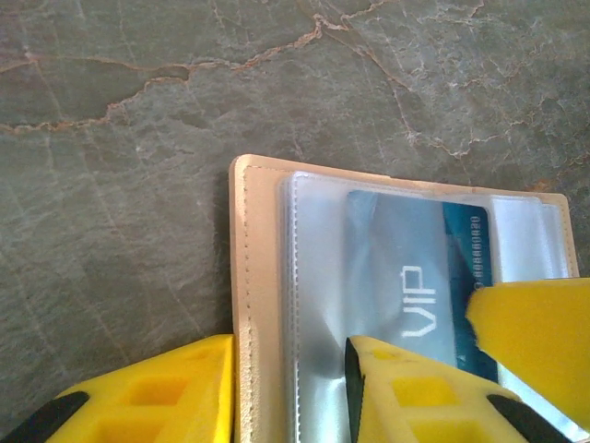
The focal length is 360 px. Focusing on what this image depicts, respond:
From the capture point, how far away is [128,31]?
0.097 m

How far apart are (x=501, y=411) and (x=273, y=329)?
0.050 meters

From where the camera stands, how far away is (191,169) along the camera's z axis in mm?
98

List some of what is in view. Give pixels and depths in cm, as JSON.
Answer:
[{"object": "card holder", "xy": [256, 277], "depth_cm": 9.0}]

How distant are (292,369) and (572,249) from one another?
162mm

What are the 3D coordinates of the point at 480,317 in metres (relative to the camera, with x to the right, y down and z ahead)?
(0.055, 0.027, 0.103)

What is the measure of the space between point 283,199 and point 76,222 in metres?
0.050

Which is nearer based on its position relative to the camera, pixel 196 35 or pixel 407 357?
pixel 407 357

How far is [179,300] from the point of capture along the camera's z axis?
0.091 meters

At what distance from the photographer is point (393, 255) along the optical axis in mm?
105

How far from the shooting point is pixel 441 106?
0.149m

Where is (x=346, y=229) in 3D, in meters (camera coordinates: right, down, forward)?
(0.015, 0.002, 0.100)

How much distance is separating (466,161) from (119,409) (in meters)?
0.148

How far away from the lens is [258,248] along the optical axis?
0.092 m

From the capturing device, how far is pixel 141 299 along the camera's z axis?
87 millimetres

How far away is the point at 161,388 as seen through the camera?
0.237ft

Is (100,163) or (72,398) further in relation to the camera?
(100,163)

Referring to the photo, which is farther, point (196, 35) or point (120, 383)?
point (196, 35)
